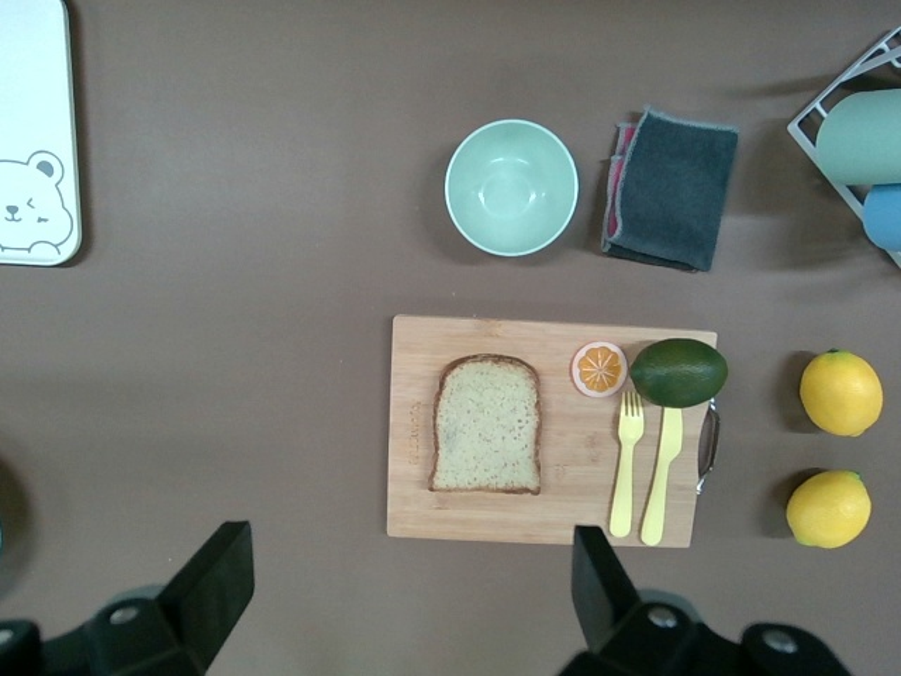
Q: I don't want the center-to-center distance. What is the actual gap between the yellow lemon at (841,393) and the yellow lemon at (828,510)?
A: 4 cm
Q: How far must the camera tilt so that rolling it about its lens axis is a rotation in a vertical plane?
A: 82°
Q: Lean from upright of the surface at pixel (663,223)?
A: 75°
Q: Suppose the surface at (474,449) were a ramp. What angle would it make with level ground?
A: 1°
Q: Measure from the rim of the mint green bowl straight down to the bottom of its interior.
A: 4 cm
